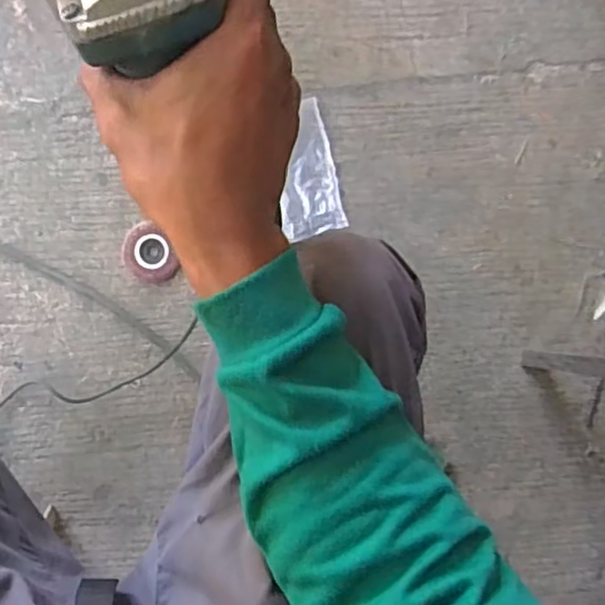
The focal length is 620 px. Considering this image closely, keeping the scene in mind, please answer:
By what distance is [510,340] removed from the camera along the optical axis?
1.05 m

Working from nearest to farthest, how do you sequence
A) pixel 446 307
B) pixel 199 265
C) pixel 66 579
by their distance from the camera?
pixel 199 265 < pixel 66 579 < pixel 446 307

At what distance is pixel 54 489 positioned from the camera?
0.90m

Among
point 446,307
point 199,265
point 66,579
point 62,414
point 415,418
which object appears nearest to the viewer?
point 199,265

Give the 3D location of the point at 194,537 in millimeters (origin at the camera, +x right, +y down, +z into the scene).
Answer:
(-71, 157, 391)

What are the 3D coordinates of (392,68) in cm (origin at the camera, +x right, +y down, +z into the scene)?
(12.5, -34.3, 102.9)

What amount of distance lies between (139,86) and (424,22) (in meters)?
0.86

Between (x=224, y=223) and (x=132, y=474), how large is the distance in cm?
72.8

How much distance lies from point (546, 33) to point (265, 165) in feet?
2.94

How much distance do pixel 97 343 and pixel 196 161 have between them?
0.69m

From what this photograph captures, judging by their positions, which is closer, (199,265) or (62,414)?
(199,265)

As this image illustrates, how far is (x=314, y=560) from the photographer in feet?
1.05

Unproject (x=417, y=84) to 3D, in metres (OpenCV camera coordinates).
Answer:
(0.163, -0.320, 1.040)

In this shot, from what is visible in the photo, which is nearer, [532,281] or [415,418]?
[415,418]

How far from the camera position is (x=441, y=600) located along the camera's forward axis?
306 millimetres

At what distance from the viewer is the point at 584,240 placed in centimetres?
107.0

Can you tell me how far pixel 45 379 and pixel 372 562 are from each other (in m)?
0.73

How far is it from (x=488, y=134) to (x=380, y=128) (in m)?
0.17

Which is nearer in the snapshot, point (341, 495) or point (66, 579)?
point (341, 495)

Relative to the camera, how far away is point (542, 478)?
3.425 ft

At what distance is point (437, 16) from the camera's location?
1054 mm

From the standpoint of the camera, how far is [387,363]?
0.39m

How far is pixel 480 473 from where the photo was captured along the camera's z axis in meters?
1.02
